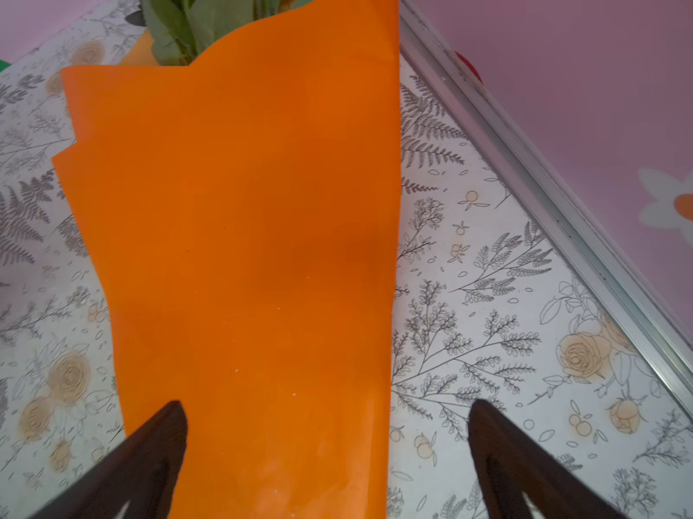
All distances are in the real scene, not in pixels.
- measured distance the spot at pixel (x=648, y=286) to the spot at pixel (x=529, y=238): 9.2 cm
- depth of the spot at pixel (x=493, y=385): 20.7 cm
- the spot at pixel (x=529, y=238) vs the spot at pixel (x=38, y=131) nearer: the spot at pixel (x=529, y=238)
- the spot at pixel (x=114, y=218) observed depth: 22.2 cm
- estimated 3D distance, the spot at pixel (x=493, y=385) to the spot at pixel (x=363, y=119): 19.5 cm
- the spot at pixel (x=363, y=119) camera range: 20.8 cm
